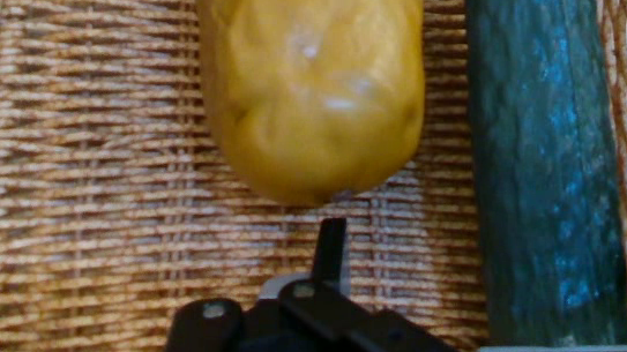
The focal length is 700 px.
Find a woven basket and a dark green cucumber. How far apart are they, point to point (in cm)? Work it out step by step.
Woven basket: at (129, 223), depth ≈ 20.5 cm
Dark green cucumber: at (543, 134), depth ≈ 18.5 cm
Difference in the image plane ≈ 11.9 cm
Depth difference = 20.5 − 18.5 = 2.0 cm
Straight-line distance = √(difference in the image plane² + depth difference²) = √(11.9² + 2.0²) = 12.1 cm
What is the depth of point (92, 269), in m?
0.199
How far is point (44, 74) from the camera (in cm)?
21.3
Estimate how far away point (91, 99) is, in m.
0.214
